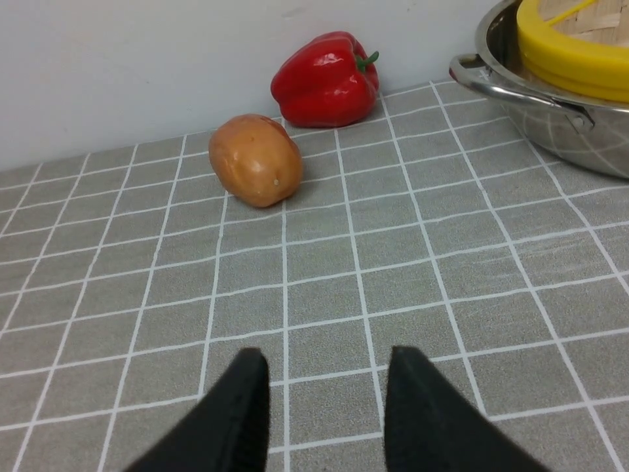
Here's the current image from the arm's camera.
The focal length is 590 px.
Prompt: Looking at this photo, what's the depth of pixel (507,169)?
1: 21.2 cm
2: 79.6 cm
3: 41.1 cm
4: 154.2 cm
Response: 3: 41.1 cm

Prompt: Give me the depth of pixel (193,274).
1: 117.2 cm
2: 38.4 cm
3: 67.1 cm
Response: 2: 38.4 cm

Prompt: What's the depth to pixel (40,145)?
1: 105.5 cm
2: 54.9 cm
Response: 2: 54.9 cm

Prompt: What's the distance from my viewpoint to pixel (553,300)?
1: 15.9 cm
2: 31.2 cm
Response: 2: 31.2 cm

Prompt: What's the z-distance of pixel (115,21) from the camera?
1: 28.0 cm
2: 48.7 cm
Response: 2: 48.7 cm

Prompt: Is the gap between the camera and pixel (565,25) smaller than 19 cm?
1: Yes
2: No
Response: 2: No

